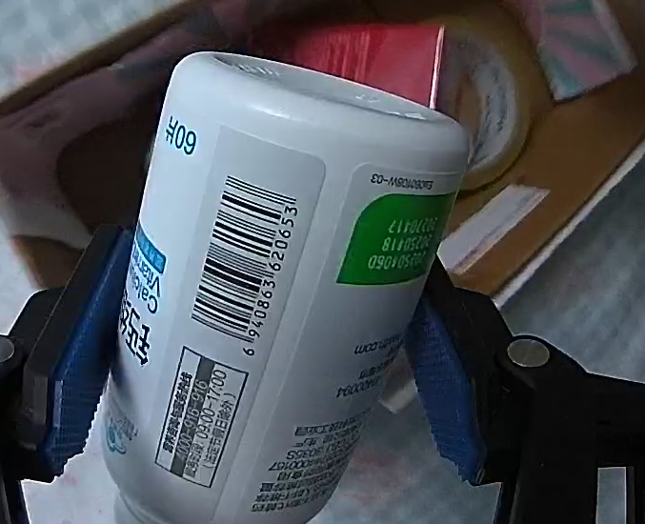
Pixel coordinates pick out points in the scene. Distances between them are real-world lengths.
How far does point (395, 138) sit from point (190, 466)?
6.5 centimetres

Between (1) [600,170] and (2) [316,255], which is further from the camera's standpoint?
(1) [600,170]

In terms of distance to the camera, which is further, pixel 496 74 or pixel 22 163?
pixel 496 74

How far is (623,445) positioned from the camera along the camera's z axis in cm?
8.1

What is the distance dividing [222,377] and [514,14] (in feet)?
1.091

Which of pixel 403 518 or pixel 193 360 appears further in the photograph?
pixel 403 518

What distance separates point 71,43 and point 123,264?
0.247m

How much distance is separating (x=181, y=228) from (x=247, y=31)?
0.698 ft

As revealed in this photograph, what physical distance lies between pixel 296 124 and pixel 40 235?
0.587 feet

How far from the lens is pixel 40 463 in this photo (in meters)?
0.074

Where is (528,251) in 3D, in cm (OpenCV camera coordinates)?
(9.7, -0.1, 26.7)

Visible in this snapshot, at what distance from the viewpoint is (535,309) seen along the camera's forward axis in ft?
1.211

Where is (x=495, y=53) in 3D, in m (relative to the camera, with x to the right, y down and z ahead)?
(0.101, -0.113, 0.307)

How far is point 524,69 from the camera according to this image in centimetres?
33.9

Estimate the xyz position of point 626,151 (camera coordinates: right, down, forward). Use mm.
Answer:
(158, -47, 270)

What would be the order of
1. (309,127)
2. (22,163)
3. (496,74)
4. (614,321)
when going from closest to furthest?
1. (309,127)
2. (22,163)
3. (496,74)
4. (614,321)

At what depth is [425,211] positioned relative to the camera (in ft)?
0.289

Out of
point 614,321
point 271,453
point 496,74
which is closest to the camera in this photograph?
point 271,453

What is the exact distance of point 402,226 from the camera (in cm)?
8.6

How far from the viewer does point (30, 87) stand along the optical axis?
203 millimetres

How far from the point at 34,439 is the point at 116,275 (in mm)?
41

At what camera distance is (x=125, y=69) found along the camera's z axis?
0.762 feet

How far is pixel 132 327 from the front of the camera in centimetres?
9.6
